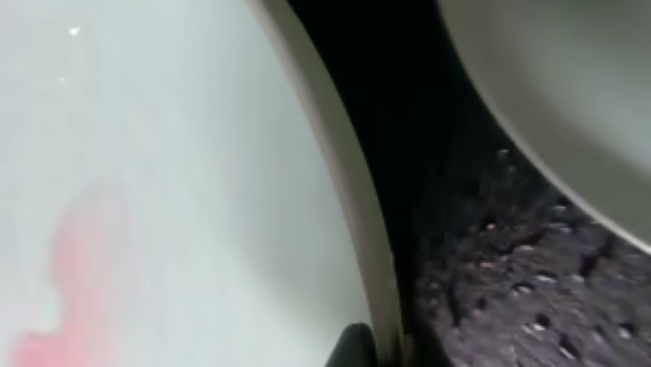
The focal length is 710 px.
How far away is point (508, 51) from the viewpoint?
0.17 metres

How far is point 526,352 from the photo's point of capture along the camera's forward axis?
0.18m

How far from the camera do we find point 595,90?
160mm

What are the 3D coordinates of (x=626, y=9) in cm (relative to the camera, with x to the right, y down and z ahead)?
(6.9, -4.0, 15.5)

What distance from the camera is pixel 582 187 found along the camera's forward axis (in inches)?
6.37

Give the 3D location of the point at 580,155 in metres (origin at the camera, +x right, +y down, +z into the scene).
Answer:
(0.060, -0.007, 0.163)

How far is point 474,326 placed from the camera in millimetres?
186

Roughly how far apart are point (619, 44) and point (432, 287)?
0.08m

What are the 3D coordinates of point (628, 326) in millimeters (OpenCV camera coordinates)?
(74, 35, 171)

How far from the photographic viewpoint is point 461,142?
0.18 meters

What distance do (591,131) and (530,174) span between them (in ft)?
0.06

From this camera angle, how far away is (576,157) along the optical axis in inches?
6.41

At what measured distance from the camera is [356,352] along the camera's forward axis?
83 millimetres

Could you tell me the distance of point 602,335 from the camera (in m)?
0.17
